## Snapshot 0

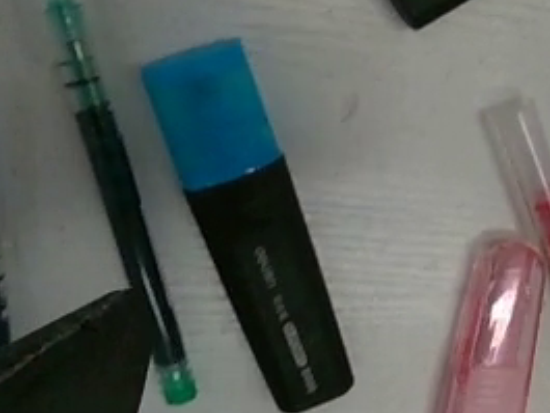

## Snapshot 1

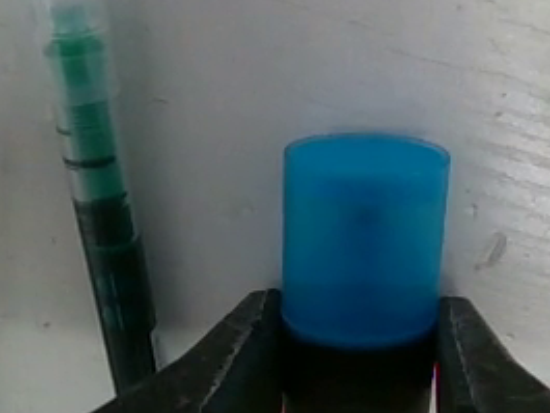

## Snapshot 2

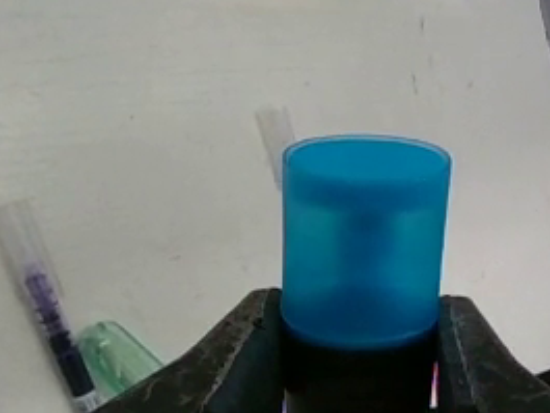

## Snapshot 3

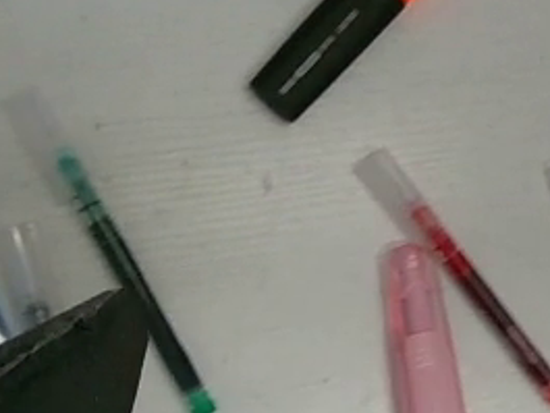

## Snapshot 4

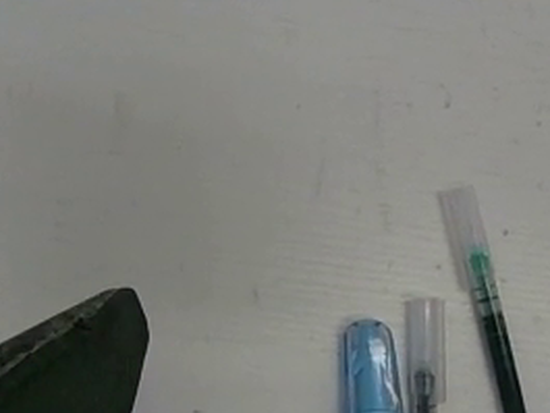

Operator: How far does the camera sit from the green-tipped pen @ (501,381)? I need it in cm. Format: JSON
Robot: {"value_cm": 33.2}
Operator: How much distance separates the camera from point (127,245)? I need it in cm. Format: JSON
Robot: {"value_cm": 34.3}
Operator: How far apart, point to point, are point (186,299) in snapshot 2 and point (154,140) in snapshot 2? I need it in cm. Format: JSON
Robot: {"value_cm": 7.6}
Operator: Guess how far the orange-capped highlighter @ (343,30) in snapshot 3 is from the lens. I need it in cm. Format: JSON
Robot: {"value_cm": 33.7}
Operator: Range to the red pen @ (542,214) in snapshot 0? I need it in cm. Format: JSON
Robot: {"value_cm": 23.5}
